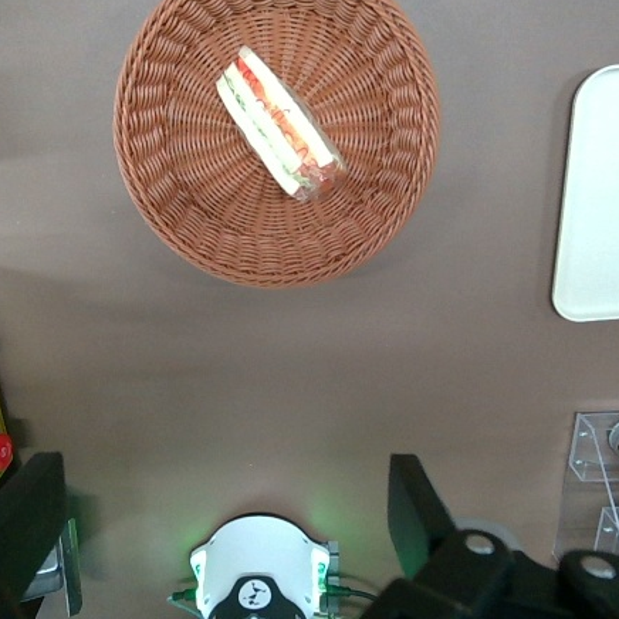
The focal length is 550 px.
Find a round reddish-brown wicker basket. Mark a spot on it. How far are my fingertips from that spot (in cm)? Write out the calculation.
Where the fingertips would meet: pixel (231, 462), depth ≈ 16.3 cm
Round reddish-brown wicker basket: pixel (332, 36), depth ≈ 50.1 cm
Ahead = object depth − fingertip depth = 50.1 − 16.3 = 33.8 cm
Right of the fingertips ≈ 6.8 cm
Down from the fingertips ≈ -28.0 cm
Distance = √(ahead² + right² + down²) = √(33.8² + 6.8² + (-28.0)²) = 44.4 cm
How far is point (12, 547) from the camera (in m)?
0.118
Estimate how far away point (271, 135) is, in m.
0.451
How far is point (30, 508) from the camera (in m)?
0.127
